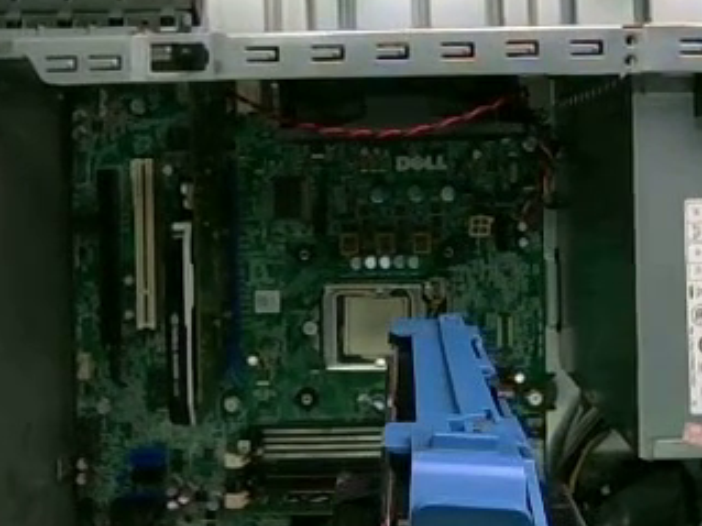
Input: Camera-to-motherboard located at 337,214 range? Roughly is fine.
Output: 450mm
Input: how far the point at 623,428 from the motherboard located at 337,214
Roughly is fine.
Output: 182mm
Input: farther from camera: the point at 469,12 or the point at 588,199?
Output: The point at 469,12
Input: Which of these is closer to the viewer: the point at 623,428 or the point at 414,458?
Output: The point at 414,458
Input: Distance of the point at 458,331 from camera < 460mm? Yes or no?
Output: Yes
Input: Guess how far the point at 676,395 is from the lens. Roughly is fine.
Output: 311mm
